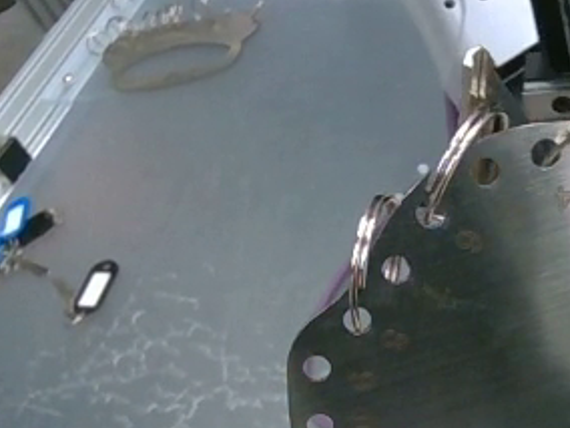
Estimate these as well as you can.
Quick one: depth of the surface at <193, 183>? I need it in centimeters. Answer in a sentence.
In this image, the depth of the surface at <193, 183> is roughly 71.4 cm.
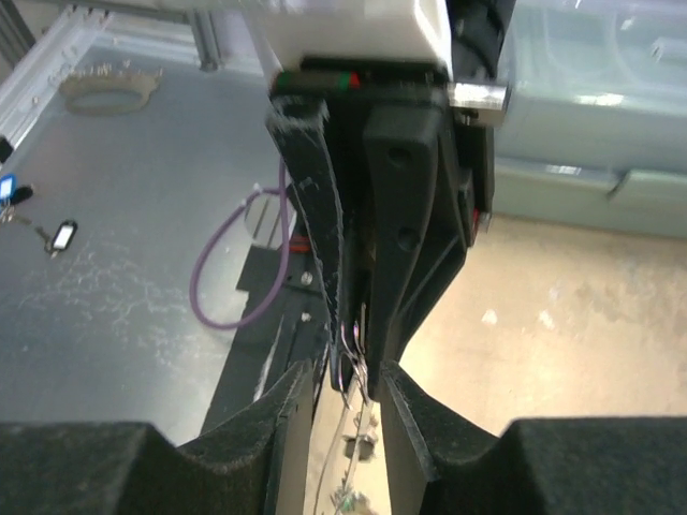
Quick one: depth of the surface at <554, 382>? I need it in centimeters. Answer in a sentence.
In this image, the depth of the surface at <554, 382> is roughly 52.8 cm.
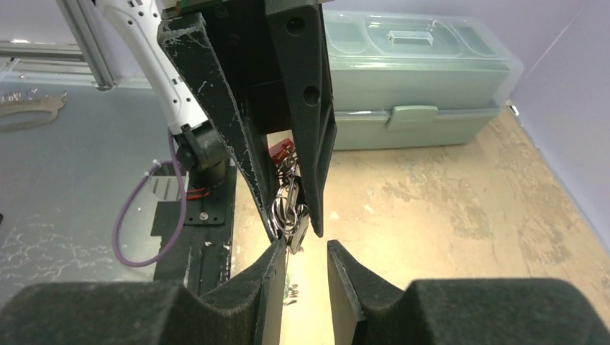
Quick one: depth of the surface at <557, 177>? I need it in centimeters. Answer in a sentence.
In this image, the depth of the surface at <557, 177> is roughly 70.3 cm.
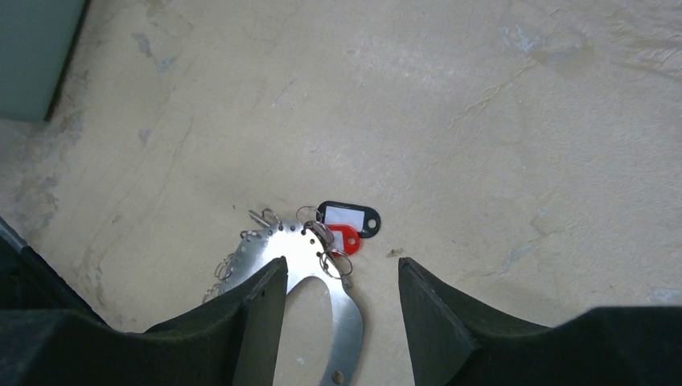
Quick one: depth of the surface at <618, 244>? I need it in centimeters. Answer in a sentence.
In this image, the depth of the surface at <618, 244> is roughly 18.8 cm.
